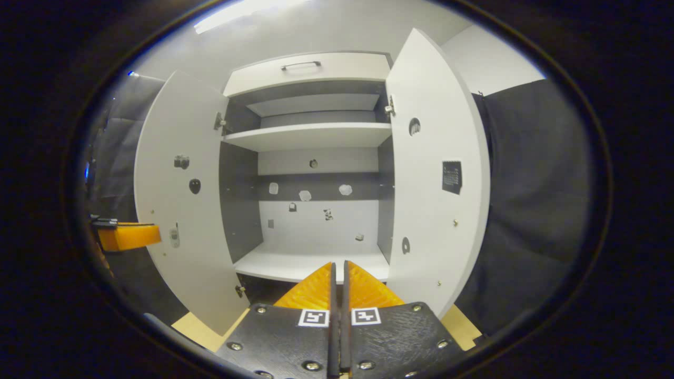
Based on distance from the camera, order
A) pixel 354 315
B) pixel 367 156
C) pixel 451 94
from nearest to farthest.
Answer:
pixel 354 315, pixel 451 94, pixel 367 156

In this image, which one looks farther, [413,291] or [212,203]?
[212,203]

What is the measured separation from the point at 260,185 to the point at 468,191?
2.214 ft

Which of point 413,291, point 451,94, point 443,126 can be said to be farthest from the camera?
point 413,291

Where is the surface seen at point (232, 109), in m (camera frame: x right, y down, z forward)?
(-0.337, -0.306, 0.400)

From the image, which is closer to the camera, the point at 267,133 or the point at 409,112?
the point at 409,112

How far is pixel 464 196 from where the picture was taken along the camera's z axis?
0.147m

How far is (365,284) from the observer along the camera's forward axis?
0.099 m

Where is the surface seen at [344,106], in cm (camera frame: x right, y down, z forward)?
(2.5, -38.5, 57.2)

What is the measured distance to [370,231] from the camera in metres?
0.681

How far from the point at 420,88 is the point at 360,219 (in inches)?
22.35

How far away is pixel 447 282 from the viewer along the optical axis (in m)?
0.154

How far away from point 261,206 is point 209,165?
34.2cm

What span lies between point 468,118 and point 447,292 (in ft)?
0.782

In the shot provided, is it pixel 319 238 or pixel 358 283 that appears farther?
pixel 319 238

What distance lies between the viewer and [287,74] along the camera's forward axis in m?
0.352

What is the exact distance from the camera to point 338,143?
55.2 cm

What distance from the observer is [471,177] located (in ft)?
0.440

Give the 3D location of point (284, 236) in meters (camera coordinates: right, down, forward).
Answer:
(-0.226, 0.204, 0.673)

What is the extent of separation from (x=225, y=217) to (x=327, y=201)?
0.384m

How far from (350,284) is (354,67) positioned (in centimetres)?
54.3

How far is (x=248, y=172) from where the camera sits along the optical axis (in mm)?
555

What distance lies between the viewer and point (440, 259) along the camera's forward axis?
0.185 m
